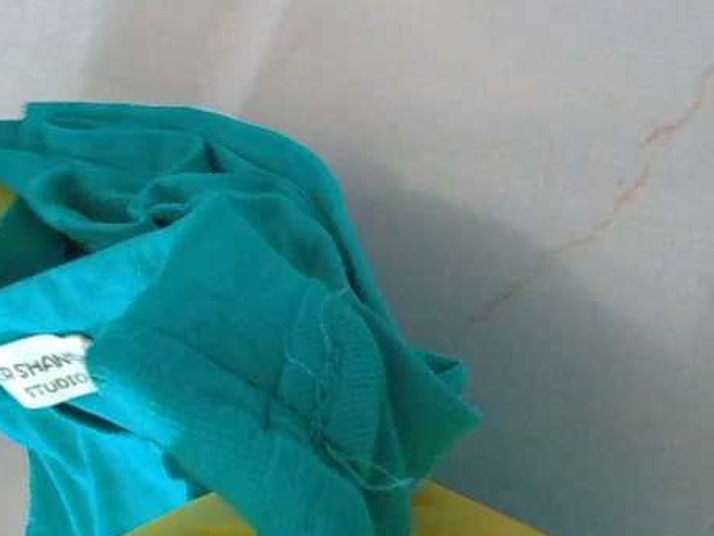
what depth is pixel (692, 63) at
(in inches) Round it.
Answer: 6 inches
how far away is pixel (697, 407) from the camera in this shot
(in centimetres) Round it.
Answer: 15 centimetres
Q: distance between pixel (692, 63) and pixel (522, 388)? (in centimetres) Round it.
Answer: 9 centimetres
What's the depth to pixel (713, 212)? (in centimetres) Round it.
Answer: 15 centimetres
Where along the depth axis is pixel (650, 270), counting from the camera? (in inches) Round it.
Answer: 6 inches
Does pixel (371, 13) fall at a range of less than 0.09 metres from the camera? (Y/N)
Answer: N
